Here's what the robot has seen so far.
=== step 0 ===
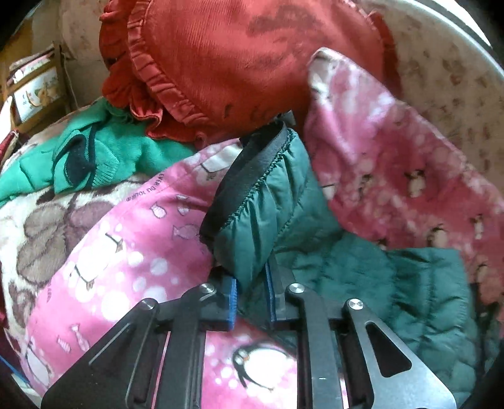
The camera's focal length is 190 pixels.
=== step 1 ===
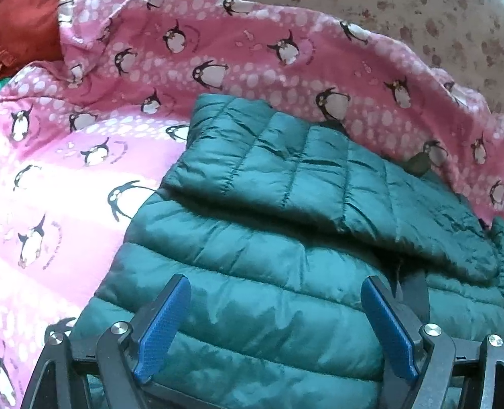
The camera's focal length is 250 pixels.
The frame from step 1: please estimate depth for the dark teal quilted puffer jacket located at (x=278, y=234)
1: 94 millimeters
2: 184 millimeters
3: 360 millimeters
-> 2
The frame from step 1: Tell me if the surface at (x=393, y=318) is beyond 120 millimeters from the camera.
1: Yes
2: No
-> 2
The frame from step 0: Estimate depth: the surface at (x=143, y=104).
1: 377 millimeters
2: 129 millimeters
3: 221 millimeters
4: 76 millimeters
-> 2
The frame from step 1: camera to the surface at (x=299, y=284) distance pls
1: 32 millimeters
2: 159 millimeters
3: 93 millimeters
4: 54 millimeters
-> 2
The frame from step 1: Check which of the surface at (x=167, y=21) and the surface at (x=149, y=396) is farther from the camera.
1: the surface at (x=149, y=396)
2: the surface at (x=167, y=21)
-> 2
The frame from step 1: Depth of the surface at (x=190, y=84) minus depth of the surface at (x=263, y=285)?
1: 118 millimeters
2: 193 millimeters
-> 2
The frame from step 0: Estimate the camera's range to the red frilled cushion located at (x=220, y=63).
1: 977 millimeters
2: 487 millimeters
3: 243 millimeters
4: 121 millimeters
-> 4
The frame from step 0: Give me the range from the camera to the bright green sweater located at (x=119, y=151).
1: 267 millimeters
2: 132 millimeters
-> 2
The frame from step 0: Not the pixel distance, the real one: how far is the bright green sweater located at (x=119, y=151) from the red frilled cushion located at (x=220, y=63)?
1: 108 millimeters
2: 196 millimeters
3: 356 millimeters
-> 1
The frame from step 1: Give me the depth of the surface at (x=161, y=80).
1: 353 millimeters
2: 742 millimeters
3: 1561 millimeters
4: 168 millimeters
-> 1
